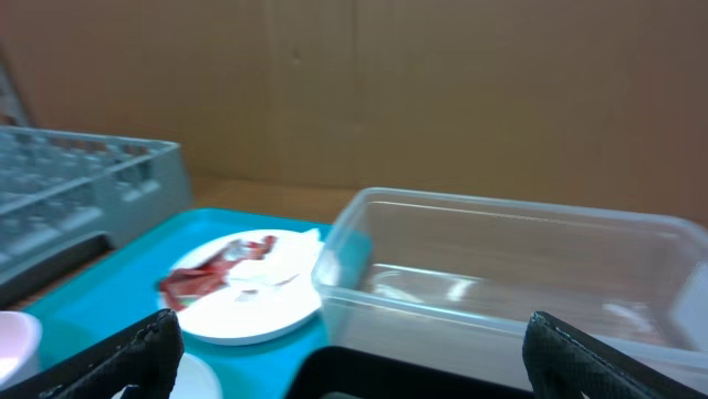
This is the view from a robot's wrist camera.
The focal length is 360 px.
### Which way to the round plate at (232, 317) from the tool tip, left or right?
Left.

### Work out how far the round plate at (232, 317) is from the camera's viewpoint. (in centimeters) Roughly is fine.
35cm.

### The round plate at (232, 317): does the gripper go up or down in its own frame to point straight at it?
Down.

